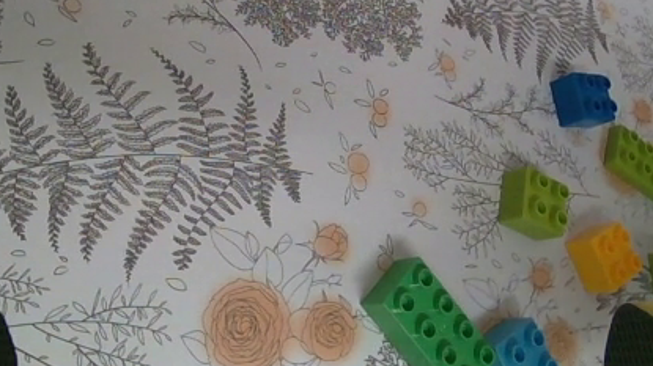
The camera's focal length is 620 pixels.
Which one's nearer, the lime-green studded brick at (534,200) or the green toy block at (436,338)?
That's the green toy block.
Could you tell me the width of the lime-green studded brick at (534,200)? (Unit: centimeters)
Close to 3.9 cm.
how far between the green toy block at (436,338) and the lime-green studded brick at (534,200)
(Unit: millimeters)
It comes to 102 mm.
